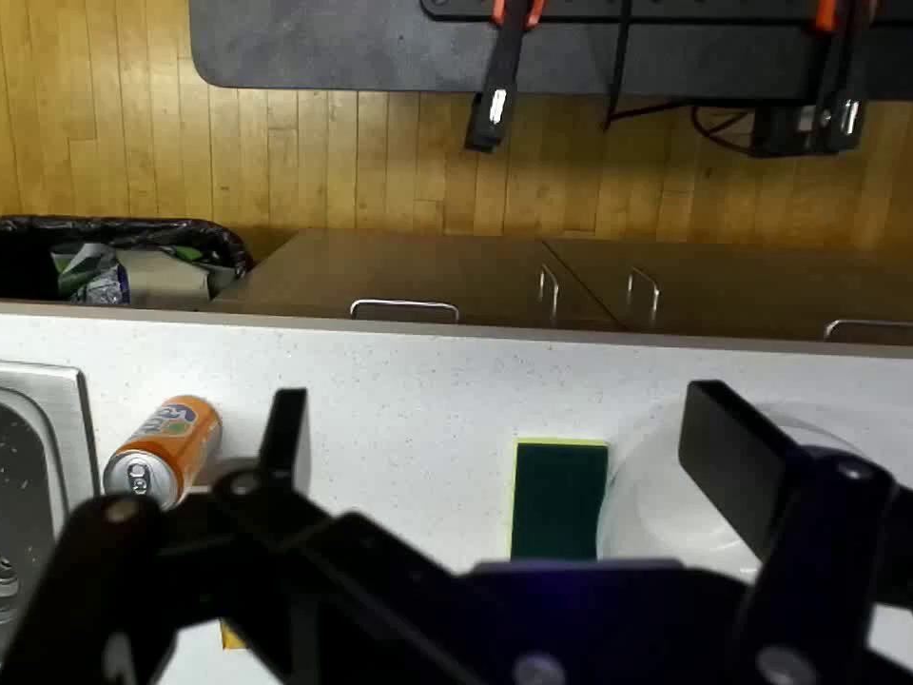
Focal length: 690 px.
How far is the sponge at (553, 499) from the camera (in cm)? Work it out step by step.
Real span ≈ 6.9 cm
Endpoints: (514, 497), (601, 502)
Apparent span = sqrt((601 - 514)^2 + (502 - 497)^2) = 87 px
Depth = focal length * real span / apparent span = 690 * 6.9 / 87 = 54.7 cm
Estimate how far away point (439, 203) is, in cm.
138.1
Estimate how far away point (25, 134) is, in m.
1.421
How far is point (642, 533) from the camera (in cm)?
56.2
